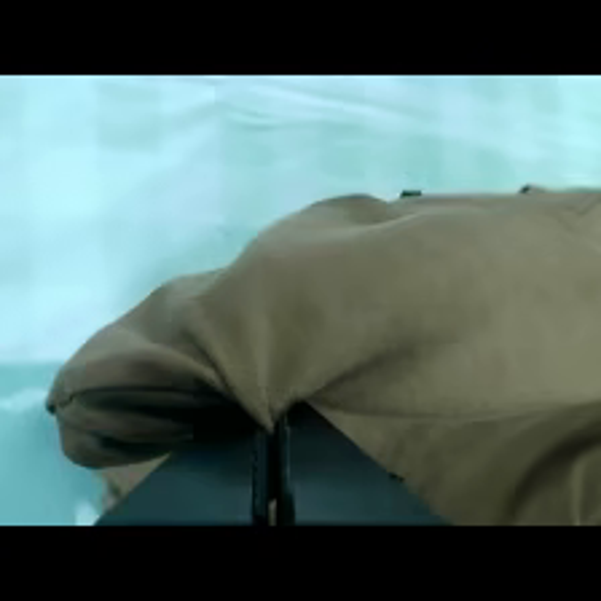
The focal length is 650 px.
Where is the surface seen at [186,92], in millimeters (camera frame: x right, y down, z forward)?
(-59, -138, 407)

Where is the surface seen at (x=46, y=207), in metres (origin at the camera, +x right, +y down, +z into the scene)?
(-0.128, -0.057, 0.355)

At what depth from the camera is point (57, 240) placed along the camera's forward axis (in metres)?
0.356

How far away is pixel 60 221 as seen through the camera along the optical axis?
35.8cm

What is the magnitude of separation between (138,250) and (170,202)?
0.038 meters

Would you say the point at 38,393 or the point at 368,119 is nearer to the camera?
the point at 38,393

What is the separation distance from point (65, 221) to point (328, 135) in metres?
0.198

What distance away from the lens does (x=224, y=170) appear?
0.414 m

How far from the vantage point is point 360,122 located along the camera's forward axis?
473mm

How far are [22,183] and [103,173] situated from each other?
1.79 inches

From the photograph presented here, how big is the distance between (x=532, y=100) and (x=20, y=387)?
48.6cm

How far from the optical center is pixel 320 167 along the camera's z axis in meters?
0.452

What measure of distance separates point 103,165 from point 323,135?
161mm

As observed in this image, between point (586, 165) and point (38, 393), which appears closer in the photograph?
point (38, 393)

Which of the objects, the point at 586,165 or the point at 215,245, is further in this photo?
the point at 586,165

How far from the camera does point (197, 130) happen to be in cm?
40.8

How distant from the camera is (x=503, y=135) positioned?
21.53 inches

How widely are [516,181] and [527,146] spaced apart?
0.122 feet

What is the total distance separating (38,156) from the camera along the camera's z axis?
35.6 cm

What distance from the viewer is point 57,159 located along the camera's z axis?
1.186 ft

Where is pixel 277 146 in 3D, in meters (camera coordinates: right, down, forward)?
(-0.002, -0.112, 0.437)
